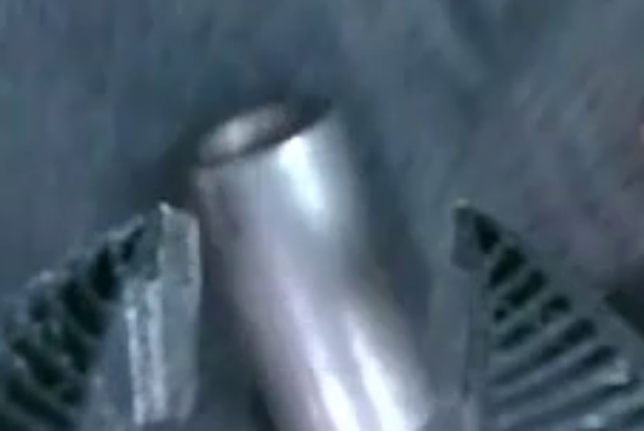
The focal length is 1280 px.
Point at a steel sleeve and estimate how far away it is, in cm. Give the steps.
Position in the image: (312, 321)
Edges: (235, 314), (381, 265)
Size in pixels = sqrt((381 - 235)**2 + (314 - 265)**2) = 154 px
Real size ~ 1.6 cm
Depth = focal length * real size / size in pixels = 1280 * 1.6 / 154 = 13.3 cm
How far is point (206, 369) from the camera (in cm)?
14.8
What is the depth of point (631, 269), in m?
0.15
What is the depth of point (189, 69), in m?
0.14
